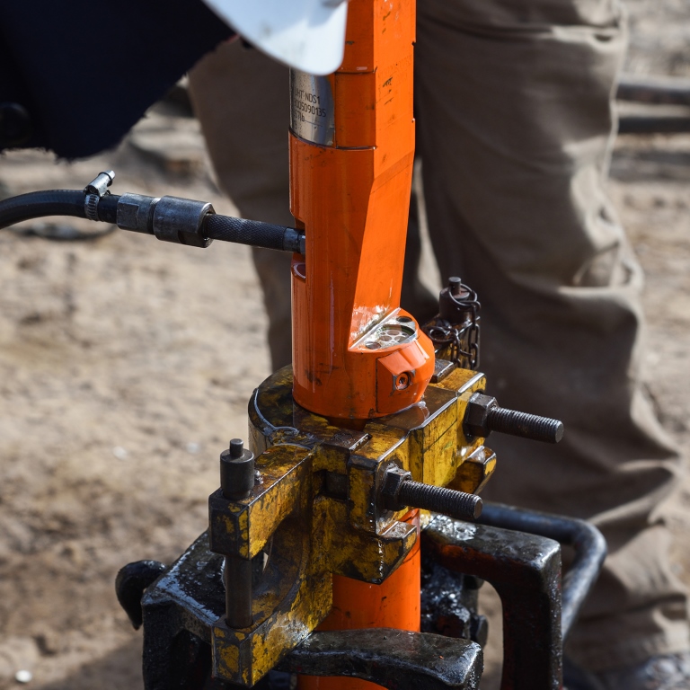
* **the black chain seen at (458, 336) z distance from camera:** 4.7 ft
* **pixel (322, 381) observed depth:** 4.3 ft
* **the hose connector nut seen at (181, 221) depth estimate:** 4.2 ft
